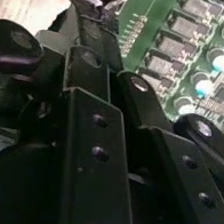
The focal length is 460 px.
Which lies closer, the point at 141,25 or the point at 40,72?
the point at 40,72

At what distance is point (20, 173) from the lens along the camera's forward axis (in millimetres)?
80

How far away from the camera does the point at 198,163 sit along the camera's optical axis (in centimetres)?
9.9

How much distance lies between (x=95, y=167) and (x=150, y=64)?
0.130m

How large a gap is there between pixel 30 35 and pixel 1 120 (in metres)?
0.023

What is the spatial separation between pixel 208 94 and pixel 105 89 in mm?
115

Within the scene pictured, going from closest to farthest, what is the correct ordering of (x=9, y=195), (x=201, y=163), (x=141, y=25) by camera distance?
(x=9, y=195), (x=201, y=163), (x=141, y=25)

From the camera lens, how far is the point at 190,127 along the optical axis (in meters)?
0.120

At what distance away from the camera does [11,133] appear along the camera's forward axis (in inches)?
4.39

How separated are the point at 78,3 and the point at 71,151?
8.2cm

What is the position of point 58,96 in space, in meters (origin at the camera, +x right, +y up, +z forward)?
(-0.012, 0.004, 0.102)

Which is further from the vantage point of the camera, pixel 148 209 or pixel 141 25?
pixel 141 25

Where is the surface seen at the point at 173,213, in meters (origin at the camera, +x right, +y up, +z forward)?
(0.011, -0.018, 0.087)

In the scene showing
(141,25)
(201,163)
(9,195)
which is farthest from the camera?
(141,25)

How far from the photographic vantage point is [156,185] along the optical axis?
9.5 centimetres

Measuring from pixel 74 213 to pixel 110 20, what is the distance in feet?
0.319

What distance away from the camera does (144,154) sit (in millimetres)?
104

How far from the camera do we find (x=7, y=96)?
0.106 metres

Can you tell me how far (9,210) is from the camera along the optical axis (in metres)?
0.072

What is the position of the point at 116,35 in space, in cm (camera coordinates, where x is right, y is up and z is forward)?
(0.1, 2.5, 14.9)

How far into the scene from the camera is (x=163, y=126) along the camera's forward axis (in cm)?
11.4

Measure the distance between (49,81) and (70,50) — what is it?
0.041 ft
